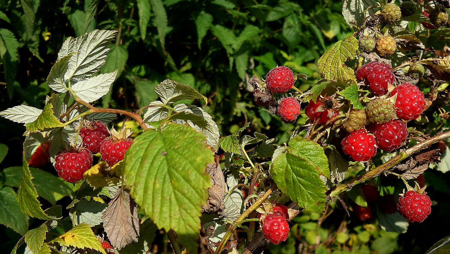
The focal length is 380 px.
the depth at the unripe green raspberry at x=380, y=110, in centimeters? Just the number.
20.1

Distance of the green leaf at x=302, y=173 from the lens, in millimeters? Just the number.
196

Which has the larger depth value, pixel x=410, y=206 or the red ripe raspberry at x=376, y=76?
pixel x=410, y=206

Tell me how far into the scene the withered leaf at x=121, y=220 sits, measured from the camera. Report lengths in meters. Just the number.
0.219

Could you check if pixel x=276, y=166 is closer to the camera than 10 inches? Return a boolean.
true

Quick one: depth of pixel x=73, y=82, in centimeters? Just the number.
22.9

